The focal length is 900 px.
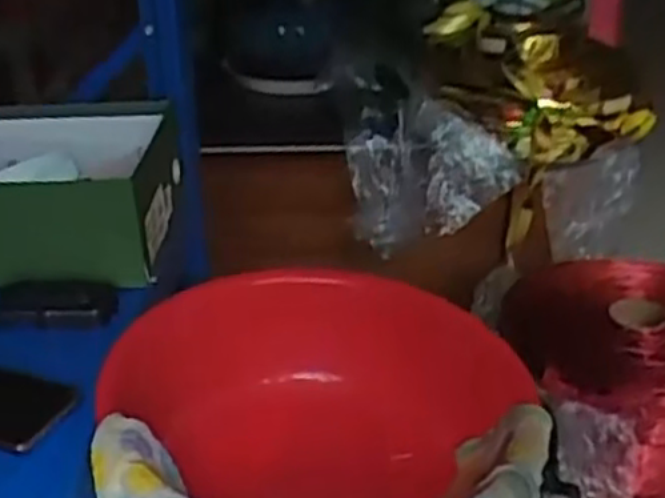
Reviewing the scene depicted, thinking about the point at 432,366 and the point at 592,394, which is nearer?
the point at 432,366

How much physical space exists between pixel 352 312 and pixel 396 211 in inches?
29.95

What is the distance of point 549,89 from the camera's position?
1467 mm

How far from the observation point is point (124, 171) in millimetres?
957

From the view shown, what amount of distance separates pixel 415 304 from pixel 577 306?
58.7 cm

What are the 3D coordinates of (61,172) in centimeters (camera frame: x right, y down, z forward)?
(-30.2, -8.7, 99.3)

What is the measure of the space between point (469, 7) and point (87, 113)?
90.0 centimetres

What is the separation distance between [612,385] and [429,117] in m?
0.492

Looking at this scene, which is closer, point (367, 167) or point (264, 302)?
point (264, 302)

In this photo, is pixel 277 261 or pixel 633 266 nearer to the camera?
pixel 633 266

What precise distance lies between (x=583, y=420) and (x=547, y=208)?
1.419 feet

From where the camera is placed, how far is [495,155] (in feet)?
4.753

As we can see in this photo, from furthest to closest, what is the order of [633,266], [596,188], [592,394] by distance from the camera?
[596,188] → [633,266] → [592,394]

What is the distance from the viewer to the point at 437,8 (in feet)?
5.236

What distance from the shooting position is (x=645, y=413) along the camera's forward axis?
118.9 centimetres

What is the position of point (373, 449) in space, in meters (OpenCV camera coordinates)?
(0.035, 0.171, 0.769)

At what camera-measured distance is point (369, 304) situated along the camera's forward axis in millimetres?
802

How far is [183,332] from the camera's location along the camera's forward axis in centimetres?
76.0

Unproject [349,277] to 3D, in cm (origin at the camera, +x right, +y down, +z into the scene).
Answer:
(1.4, 2.6, 80.5)

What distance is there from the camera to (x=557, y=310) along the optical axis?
1.326 meters

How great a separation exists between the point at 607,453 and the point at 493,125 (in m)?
0.530

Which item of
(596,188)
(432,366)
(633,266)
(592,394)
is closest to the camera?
(432,366)

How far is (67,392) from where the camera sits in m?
0.673
